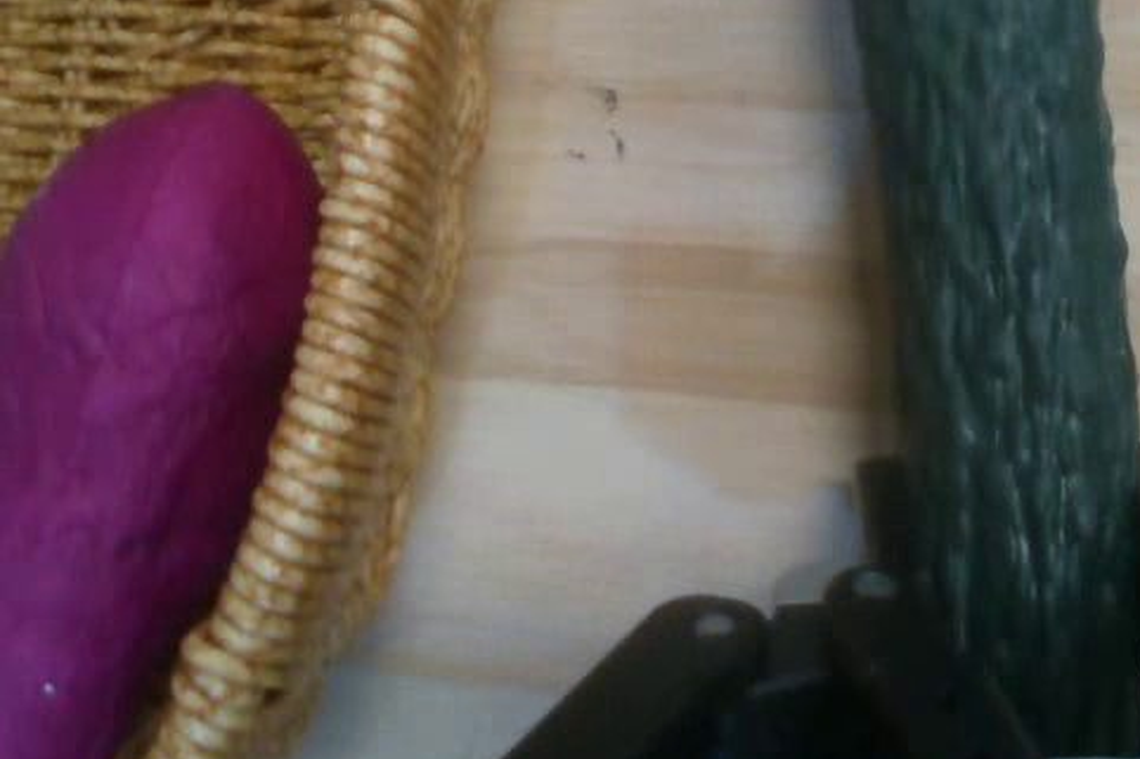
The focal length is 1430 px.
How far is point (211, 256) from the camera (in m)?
0.194
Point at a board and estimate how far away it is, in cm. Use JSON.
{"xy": [663, 325], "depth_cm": 22.7}
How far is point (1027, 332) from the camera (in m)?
0.168
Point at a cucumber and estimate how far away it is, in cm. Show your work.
Location: (992, 202)
Opposite edges: (892, 252), (1122, 229)
Apparent size = √((1122 − 892)² + (252 − 229)²) = 231 px
True size ≈ 2.8 cm
Depth = focal length × true size / apparent size = 1430 × 2.8 / 231 = 17.3 cm
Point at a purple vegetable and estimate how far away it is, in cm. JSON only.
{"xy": [143, 417], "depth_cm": 18.6}
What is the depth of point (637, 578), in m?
0.221
